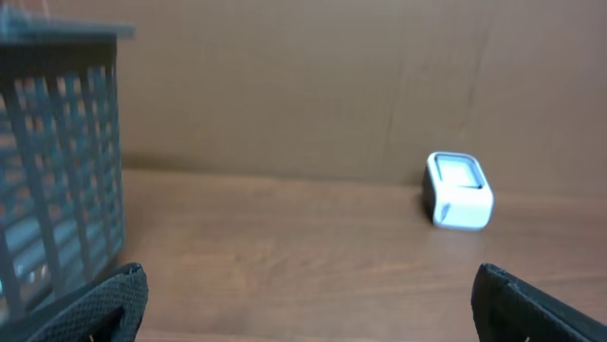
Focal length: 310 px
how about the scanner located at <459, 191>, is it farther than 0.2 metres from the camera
yes
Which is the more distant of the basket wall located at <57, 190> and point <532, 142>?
I'd go with point <532, 142>.
